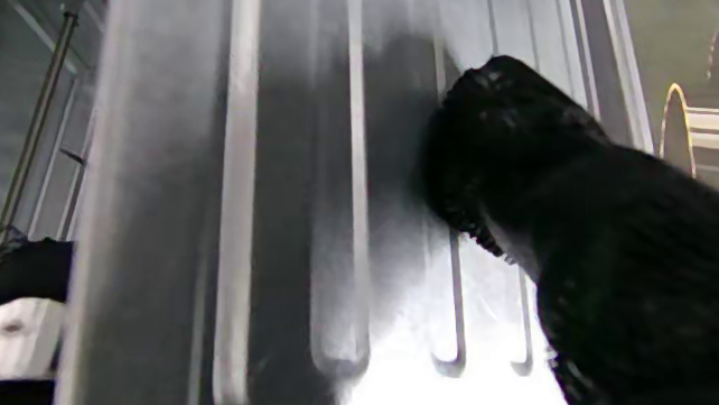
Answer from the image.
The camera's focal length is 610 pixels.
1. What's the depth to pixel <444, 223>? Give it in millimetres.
113 mm.
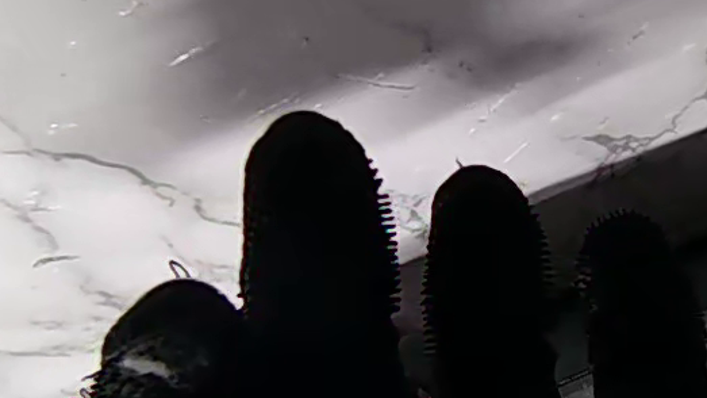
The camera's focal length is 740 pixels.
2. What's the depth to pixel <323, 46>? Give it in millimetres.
148 mm.
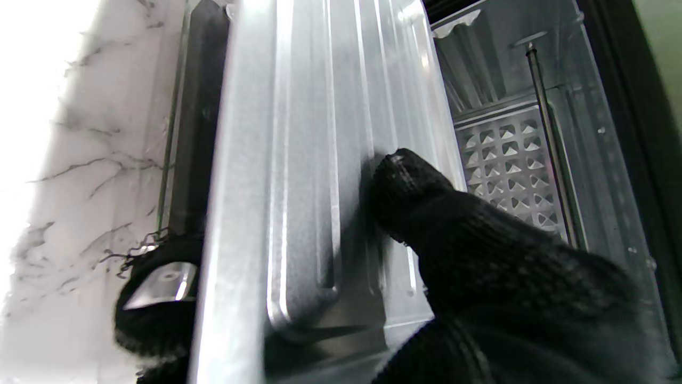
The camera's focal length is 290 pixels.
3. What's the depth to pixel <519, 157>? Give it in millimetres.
327 mm.
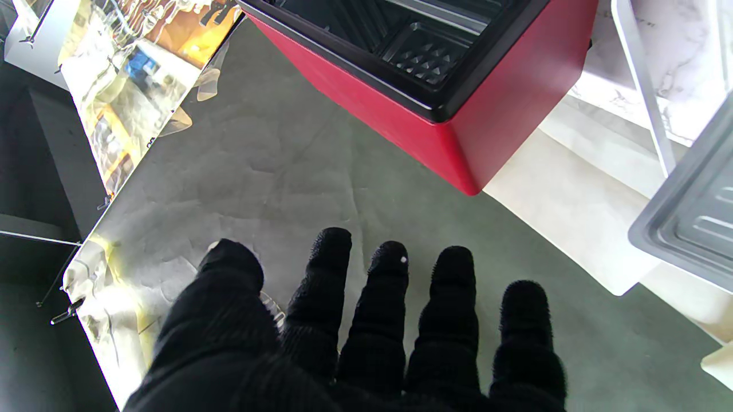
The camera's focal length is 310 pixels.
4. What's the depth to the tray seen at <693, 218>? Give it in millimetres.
203 mm.
